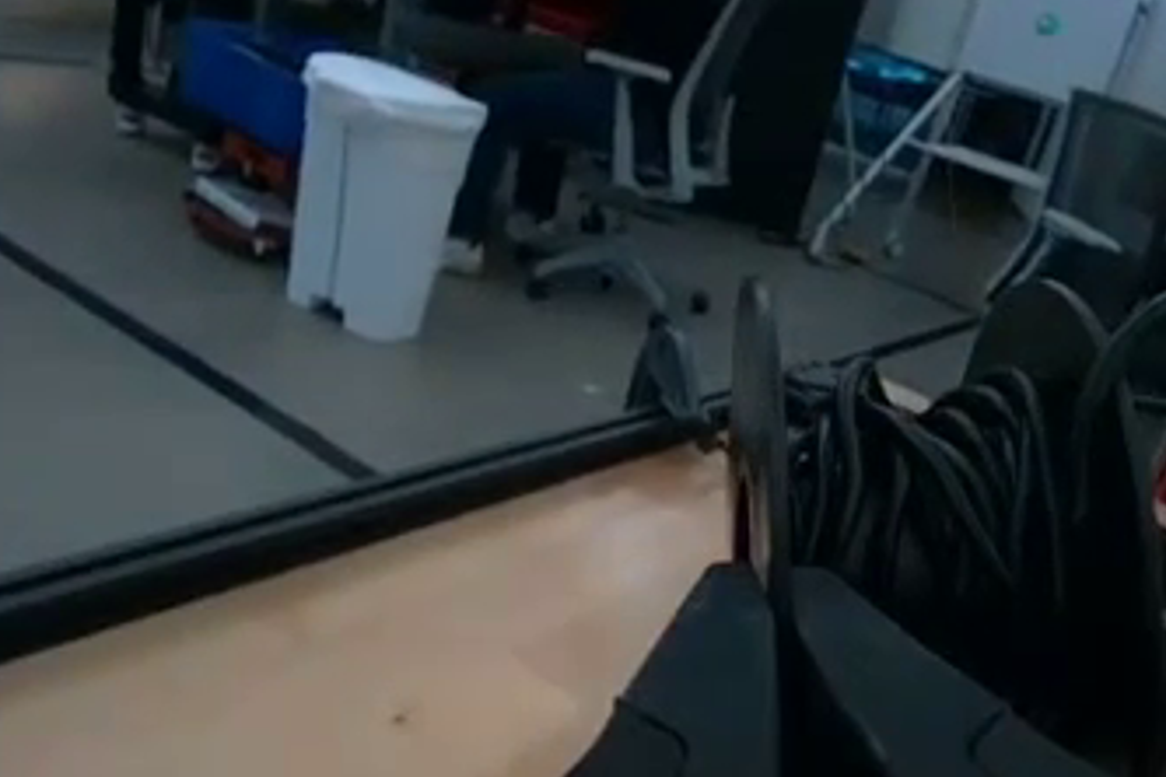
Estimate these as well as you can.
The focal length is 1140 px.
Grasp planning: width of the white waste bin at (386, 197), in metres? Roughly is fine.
Just about 0.4 m.
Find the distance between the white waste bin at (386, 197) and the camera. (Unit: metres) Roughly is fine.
Maybe 2.8 m.
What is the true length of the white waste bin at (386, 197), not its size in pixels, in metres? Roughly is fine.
I'd guess 0.6 m.
